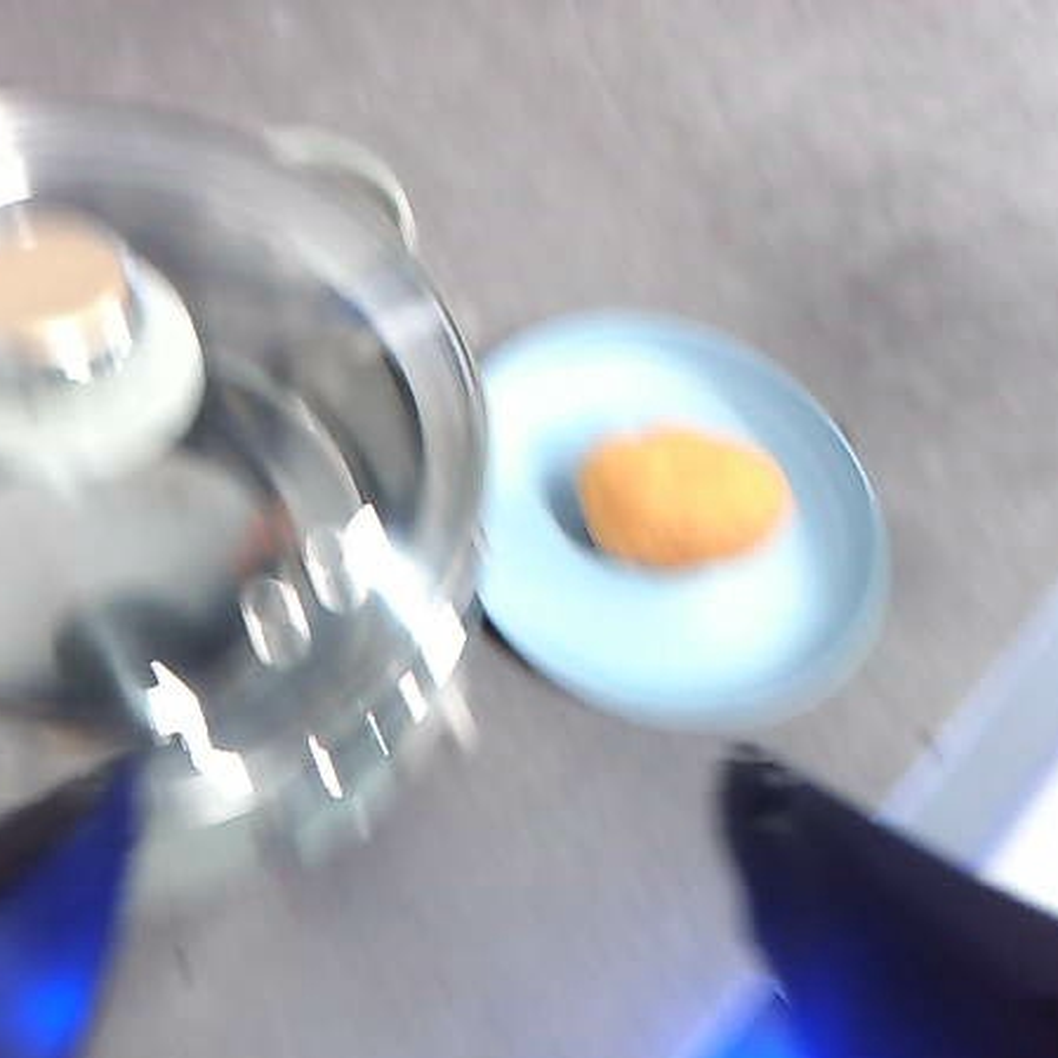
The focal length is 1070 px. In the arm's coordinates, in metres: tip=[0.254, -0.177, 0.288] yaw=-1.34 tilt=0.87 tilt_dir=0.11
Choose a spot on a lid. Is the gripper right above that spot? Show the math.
Lid: pixel (64, 472)
Where the gripper would land: (324, 1028)
Error right in the image: about -0.081 m
Error up in the image: about 0.119 m
Image right, in the arm's axes = (cos(yaw), sin(yaw)) = (cos(-1.34), sin(-1.34)) = (0.229, -0.973)
Image up, in the arm's axes = (-sin(yaw), cos(yaw)) = (0.973, 0.229)
Move = error right * image right + error up * image up = -0.081 * (0.229, -0.973) + 0.119 * (0.973, 0.229) = (0.097, 0.106) m
Goal = tip + move = (0.254, -0.177) + (0.097, 0.106) = (0.351, -0.071) m
Length of the move = sqrt(0.097^2 + 0.106^2) = 0.144 m
Lined up (within 0.02 m)? 0.144 >= 0.02, so no
